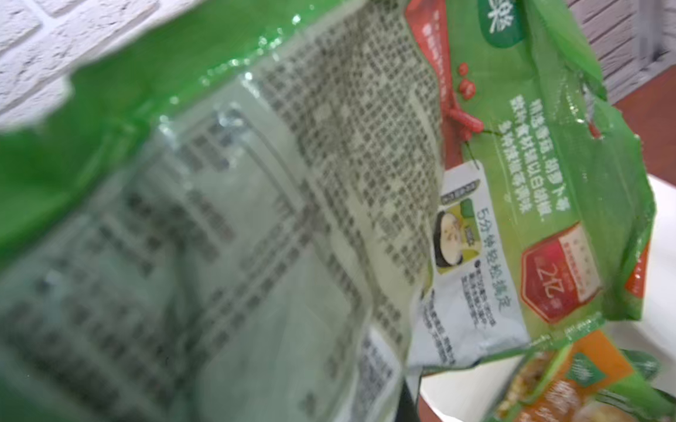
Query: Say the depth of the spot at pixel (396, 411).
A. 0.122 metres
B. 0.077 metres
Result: B
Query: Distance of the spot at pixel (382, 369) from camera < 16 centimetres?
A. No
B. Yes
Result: B
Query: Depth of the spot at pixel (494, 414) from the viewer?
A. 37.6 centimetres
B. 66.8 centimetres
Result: A
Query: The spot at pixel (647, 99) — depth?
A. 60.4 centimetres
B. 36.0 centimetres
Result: A
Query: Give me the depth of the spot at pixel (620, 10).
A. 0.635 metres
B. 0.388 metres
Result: A
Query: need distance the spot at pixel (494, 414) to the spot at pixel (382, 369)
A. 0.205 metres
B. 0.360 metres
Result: B
